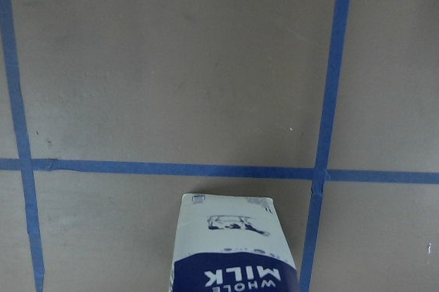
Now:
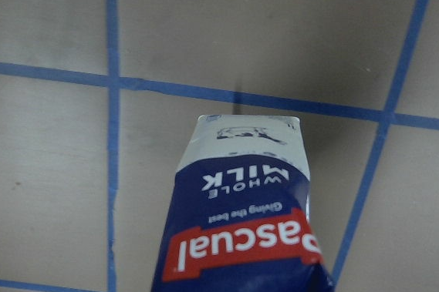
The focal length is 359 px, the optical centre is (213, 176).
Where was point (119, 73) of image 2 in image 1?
[31, 155]
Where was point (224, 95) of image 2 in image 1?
[144, 167]
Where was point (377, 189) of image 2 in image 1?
[323, 249]
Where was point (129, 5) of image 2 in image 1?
[31, 87]
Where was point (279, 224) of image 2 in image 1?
moved
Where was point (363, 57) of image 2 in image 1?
[283, 117]
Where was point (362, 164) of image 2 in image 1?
[302, 225]
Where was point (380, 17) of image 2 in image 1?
[294, 76]
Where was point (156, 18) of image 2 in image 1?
[61, 97]
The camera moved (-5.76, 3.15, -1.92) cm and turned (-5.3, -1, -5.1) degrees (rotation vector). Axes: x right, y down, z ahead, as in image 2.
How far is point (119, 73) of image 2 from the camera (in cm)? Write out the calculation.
Match in image 1: (31, 155)
Lens distortion: small
Without the rotation = (31, 155) rotated by (5.3, 1, 5.1) degrees = (41, 106)
Parallax in x = 41 - 119 = -78 px
Pixels from centre = 41 - 213 = -172 px
Depth = (focal length * move right - pixels from centre * move ahead) / parallax = (359 * (-5.76) - (-172) * (-1.92)) / (-78) = (-2067.84 - 330.24) / (-78) = -2398.08 / (-78) = 30.7 cm
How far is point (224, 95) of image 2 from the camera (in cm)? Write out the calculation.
Match in image 1: (144, 167)
Lens distortion: small
Without the rotation = (144, 167) rotated by (5.3, 1, 5.1) degrees = (153, 128)
Parallax in x = 153 - 224 = -71 px
Pixels from centre = 153 - 213 = -60 px
Depth = (focal length * move right - pixels from centre * move ahead) / parallax = (359 * (-5.76) - (-60) * (-1.92)) / (-71) = (-2067.84 - 115.2) / (-71) = -2183.04 / (-71) = 30.7 cm
